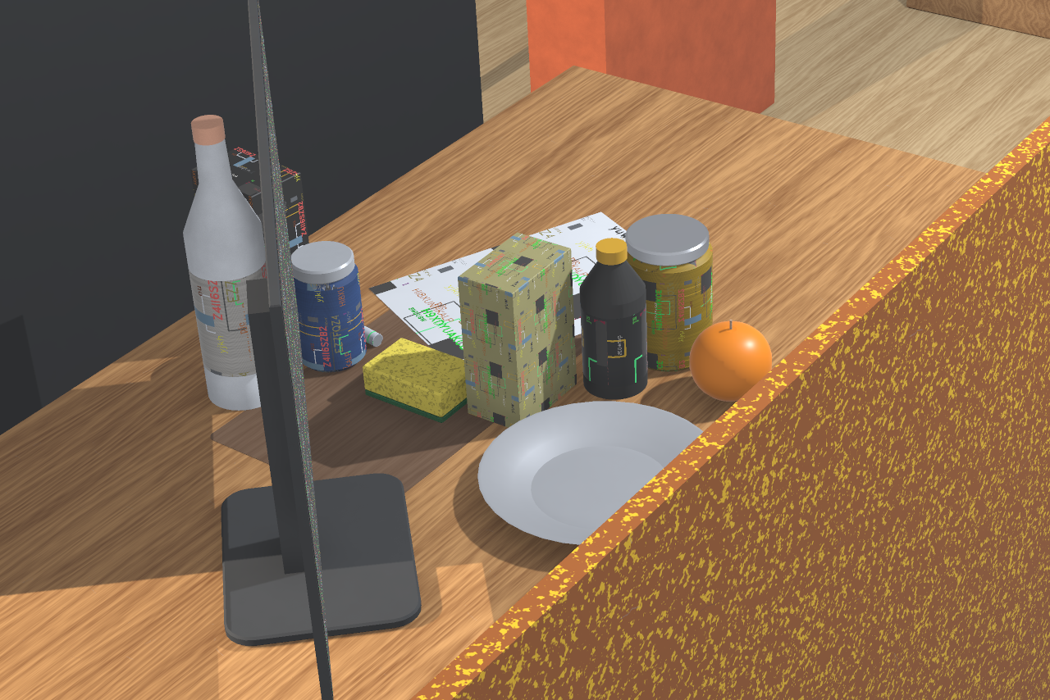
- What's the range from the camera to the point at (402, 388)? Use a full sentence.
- Measured from the camera, the point at (402, 388) is 207 cm away.
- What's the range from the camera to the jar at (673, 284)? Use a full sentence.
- Measured from the camera, the jar at (673, 284) is 206 cm away.
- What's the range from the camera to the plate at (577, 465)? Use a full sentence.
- Measured from the camera, the plate at (577, 465) is 199 cm away.
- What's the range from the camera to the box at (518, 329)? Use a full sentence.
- Measured from the camera, the box at (518, 329) is 199 cm away.
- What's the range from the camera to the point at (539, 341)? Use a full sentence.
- Measured from the camera, the point at (539, 341) is 203 cm away.
